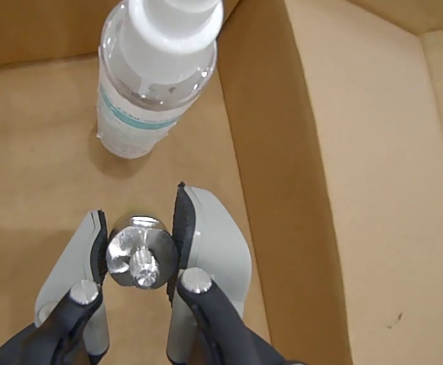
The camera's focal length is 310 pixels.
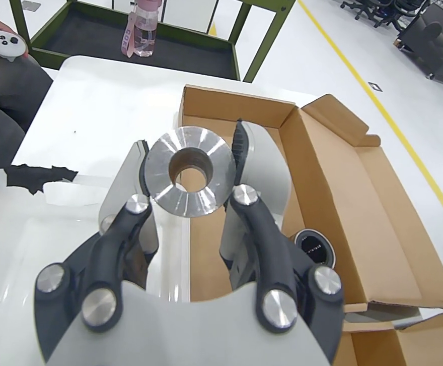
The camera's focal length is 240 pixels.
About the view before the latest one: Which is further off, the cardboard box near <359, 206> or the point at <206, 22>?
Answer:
The cardboard box near <359, 206>, by depth.
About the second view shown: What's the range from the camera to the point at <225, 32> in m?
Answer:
That's 1.939m.
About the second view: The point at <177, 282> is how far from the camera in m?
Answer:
About 0.235m.
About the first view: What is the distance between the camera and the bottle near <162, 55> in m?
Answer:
I'd say 0.084m.
